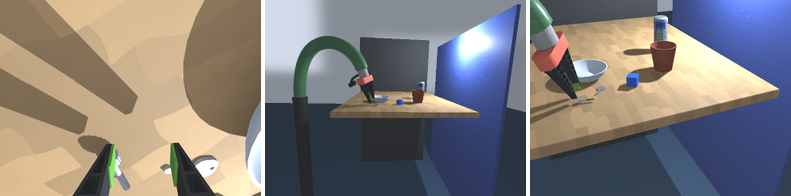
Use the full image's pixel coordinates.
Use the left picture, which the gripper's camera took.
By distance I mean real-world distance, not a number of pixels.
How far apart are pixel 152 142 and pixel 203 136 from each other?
4.1 centimetres

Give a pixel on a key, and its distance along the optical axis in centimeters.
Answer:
(202, 166), 19.1 centimeters

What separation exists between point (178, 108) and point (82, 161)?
7.8cm

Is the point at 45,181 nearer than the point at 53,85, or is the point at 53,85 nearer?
the point at 53,85

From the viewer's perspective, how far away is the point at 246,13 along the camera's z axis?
0.397 ft

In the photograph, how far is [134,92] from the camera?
0.138 meters

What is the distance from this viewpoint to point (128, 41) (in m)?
0.118

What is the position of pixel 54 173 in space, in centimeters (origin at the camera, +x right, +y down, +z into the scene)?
(-5.4, 5.3, 16.5)

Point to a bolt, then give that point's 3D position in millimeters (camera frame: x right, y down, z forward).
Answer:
(119, 173), at (-7, 54, 165)

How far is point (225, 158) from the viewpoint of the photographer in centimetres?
19.7

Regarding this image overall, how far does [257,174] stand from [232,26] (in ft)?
0.368

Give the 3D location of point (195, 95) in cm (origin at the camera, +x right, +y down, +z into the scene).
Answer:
(4.3, -0.1, 14.8)

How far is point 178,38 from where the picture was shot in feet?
0.402

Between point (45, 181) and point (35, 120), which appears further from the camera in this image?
point (45, 181)

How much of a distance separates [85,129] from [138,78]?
48mm

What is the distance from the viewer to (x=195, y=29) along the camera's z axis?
0.121 meters

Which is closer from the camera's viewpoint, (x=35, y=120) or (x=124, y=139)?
(x=35, y=120)

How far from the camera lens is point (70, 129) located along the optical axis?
145mm

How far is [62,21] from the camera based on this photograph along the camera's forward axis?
0.107m
